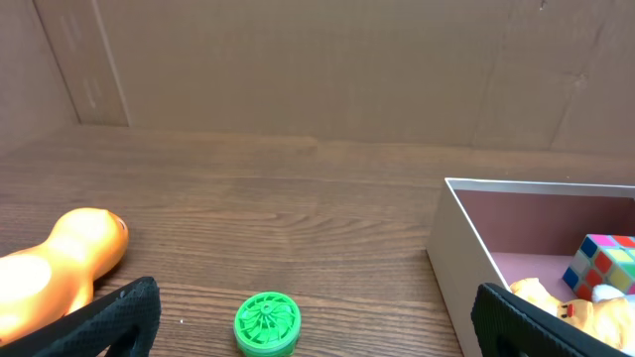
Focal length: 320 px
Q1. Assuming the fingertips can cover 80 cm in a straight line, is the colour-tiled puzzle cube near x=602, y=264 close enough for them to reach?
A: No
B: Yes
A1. B

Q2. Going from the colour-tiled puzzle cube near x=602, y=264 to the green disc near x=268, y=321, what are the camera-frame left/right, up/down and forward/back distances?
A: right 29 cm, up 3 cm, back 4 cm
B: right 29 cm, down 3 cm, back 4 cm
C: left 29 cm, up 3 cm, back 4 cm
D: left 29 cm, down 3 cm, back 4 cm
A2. D

